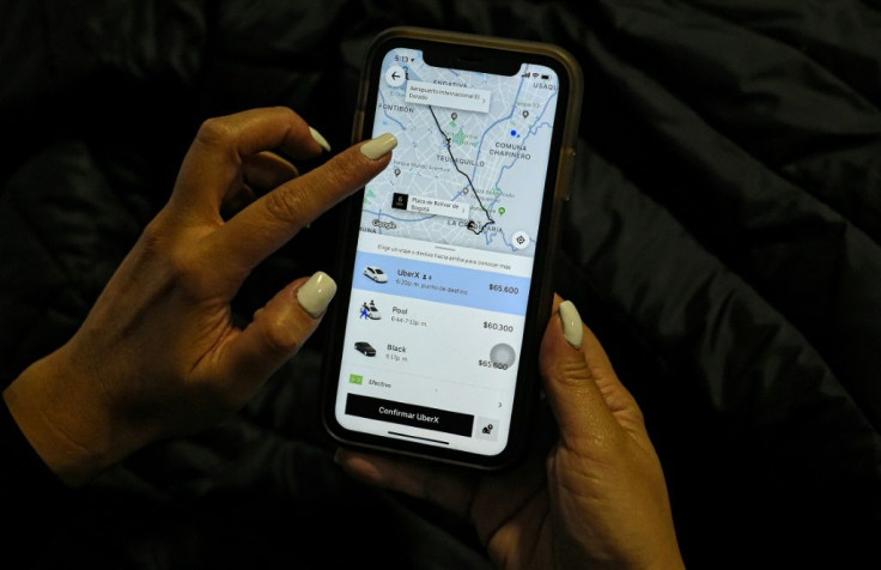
The estimated width of the smartphone @ (451, 247) is 71 millimeters.
In reality, the phone case @ (553, 224) is 69 millimeters wide.
The physical length of the smartphone @ (451, 247) comes to roughly 143 millimeters.
The z-distance from the camera to the smartphone @ (451, 247) is 403 millimeters.
The estimated length of the phone case @ (553, 224) is 144 millimeters.
